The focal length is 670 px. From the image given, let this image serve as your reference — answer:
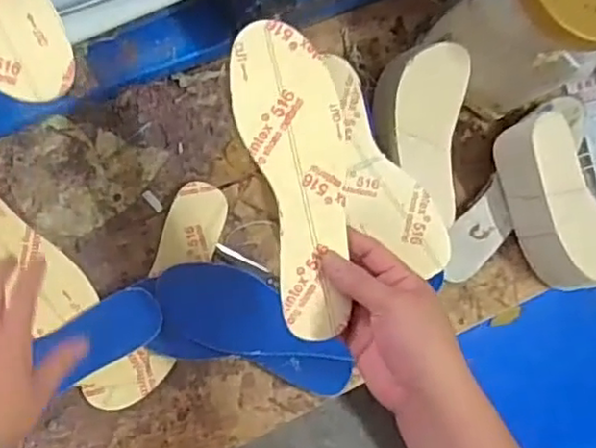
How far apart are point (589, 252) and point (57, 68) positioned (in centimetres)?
52.3

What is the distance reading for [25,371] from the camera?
453 millimetres

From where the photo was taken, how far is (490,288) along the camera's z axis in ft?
2.38

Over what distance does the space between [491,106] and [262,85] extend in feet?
1.10

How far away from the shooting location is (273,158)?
475 mm

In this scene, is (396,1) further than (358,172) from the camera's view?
Yes

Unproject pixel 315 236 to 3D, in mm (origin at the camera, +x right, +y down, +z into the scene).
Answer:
(11, 9, 486)

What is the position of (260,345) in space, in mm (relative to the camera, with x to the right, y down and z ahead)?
(-36, 115, 632)

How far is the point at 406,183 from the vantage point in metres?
0.61

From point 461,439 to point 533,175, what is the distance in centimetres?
32.6

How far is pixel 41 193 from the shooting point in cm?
60.0

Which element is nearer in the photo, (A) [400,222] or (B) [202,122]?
(A) [400,222]

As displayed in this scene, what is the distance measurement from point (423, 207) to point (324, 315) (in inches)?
6.48

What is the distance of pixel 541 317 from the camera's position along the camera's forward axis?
1.39 meters

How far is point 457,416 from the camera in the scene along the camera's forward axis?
435 millimetres

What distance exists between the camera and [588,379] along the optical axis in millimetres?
1434

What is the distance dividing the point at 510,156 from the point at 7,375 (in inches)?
20.10

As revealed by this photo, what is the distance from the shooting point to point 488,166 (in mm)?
735

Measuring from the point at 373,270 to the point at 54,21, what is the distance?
0.963 feet

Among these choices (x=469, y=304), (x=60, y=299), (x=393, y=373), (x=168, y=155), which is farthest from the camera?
(x=469, y=304)

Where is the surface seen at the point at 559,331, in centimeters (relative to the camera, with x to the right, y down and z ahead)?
(51.0, 21.4, 140.8)

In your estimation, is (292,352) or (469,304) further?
(469,304)

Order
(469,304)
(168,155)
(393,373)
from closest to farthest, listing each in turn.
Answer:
(393,373)
(168,155)
(469,304)
